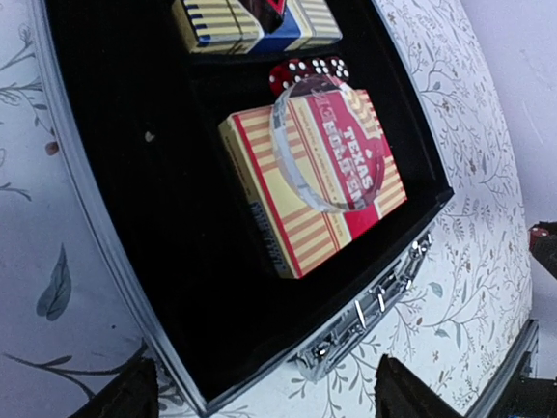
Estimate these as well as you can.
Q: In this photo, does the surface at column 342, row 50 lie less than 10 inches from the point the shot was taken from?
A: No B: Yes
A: B
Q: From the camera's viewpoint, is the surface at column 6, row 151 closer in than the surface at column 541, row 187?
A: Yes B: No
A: A
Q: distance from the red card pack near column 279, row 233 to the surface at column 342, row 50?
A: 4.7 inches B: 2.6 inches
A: A
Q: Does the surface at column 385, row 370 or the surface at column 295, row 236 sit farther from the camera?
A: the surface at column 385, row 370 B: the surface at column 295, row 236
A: B
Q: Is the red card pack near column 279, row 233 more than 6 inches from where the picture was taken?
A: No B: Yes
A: A
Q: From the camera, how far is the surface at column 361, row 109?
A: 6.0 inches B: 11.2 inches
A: A
